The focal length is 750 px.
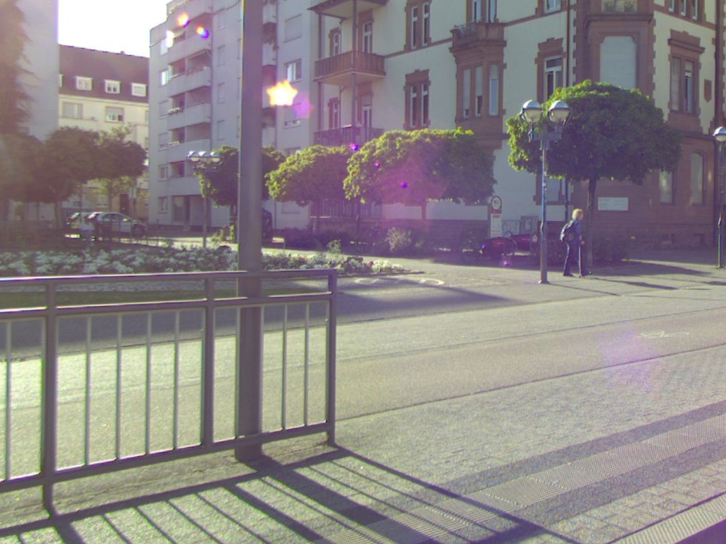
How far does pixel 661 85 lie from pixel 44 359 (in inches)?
1056

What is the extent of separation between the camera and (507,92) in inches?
1279

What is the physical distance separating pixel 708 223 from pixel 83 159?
25.7 meters

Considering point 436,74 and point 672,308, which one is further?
point 436,74

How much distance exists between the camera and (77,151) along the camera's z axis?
29.7 m

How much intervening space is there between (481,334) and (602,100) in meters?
13.2

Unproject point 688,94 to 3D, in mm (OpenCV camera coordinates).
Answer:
(15112, -7907, 32759)

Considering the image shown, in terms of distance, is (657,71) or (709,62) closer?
(657,71)

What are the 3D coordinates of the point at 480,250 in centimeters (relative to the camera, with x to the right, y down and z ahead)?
(435, -72, 2704)

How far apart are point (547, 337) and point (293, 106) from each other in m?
43.1

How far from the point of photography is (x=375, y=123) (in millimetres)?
41188

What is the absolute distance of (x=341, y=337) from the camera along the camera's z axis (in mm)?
8923

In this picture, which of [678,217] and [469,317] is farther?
[678,217]

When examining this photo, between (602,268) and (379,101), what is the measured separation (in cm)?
2391

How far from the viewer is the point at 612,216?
29.0 m

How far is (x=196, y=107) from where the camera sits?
2392 inches

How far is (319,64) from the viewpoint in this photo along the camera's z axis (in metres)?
41.8

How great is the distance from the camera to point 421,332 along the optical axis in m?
9.12

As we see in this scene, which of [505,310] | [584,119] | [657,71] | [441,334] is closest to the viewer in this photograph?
[441,334]

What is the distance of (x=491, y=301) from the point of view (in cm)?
1268

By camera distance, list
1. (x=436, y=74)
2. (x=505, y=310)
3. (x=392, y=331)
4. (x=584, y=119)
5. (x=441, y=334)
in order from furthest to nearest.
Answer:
1. (x=436, y=74)
2. (x=584, y=119)
3. (x=505, y=310)
4. (x=392, y=331)
5. (x=441, y=334)

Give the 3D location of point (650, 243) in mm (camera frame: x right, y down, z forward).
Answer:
(11458, -1050, 28643)

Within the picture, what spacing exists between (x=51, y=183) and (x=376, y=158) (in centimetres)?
1380
